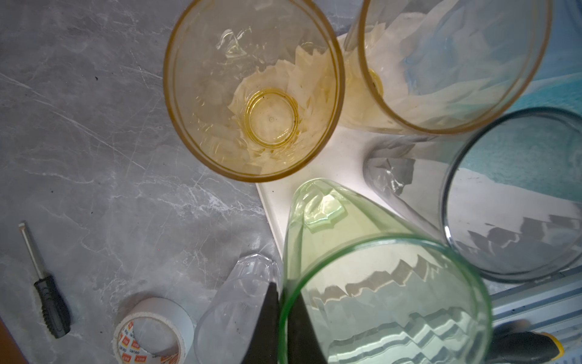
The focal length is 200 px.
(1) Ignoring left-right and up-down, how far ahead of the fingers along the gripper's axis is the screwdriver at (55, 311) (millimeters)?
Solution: 102 millimeters forward.
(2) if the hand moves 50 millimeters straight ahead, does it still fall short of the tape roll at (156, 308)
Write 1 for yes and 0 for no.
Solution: 1
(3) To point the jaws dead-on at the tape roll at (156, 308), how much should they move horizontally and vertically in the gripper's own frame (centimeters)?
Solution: The gripper should go 15.5 centimeters left and 16.0 centimeters down.
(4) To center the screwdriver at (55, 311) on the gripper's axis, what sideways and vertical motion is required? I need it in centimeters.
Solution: It's 28.7 centimeters left and 17.0 centimeters down.
